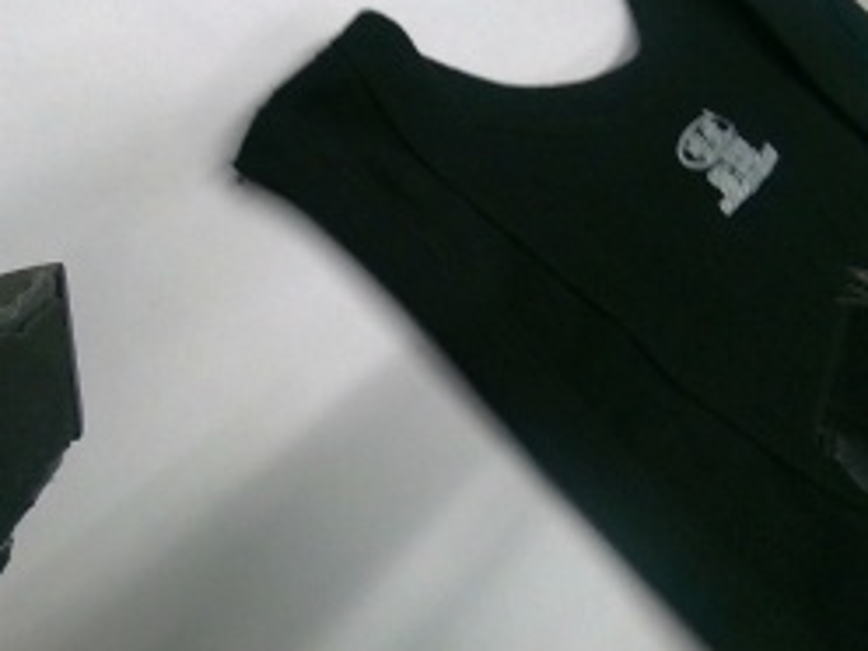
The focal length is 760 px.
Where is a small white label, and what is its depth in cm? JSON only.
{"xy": [715, 152], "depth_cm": 20.6}
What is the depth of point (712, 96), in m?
0.217
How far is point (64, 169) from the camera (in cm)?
15.9
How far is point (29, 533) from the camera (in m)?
0.124
